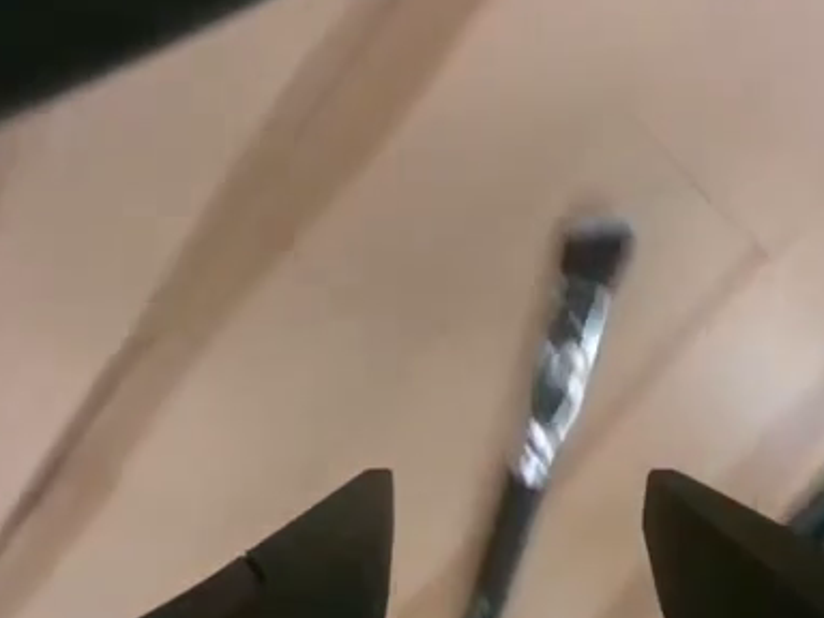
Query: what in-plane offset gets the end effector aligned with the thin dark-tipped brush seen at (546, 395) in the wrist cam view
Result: right 0.5 centimetres / up 0.4 centimetres
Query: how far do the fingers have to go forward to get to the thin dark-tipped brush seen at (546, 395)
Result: about 3.1 centimetres
